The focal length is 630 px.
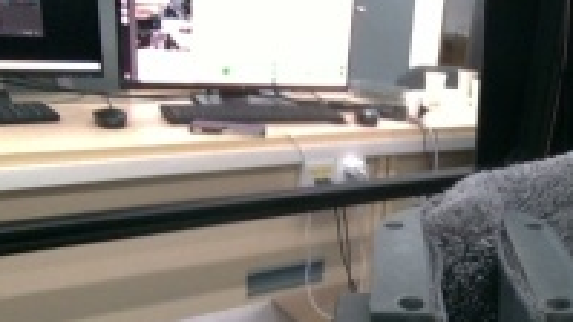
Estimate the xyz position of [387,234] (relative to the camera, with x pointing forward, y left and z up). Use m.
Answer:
(0.102, -0.017, -0.012)

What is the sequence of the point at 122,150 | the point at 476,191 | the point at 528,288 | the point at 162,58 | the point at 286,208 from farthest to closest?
the point at 162,58
the point at 122,150
the point at 286,208
the point at 476,191
the point at 528,288

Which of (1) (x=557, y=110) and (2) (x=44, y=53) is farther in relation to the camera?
(2) (x=44, y=53)

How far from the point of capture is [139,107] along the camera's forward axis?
159.1 centimetres

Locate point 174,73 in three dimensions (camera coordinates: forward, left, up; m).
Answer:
(1.639, 0.266, 0.211)

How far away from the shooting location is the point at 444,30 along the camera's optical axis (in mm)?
5269

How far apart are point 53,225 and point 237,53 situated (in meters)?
0.876

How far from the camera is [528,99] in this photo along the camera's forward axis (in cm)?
135.5

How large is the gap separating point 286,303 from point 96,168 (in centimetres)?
104.1

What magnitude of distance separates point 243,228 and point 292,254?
0.505 feet

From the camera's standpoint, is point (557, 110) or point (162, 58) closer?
point (557, 110)

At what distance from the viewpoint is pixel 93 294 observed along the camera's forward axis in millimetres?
1333

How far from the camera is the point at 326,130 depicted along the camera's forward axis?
1516 millimetres

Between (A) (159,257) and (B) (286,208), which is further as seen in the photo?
(A) (159,257)

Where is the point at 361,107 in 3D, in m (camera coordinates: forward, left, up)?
(1.702, -0.206, 0.142)

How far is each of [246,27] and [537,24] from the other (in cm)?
73.3

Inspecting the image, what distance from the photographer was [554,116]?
4.297ft

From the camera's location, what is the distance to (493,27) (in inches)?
50.92

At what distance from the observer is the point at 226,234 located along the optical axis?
1.434m

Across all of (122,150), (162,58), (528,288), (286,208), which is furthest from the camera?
(162,58)

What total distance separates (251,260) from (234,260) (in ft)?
0.141

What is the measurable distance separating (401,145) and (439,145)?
0.120 metres

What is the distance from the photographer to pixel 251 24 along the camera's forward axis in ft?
5.519
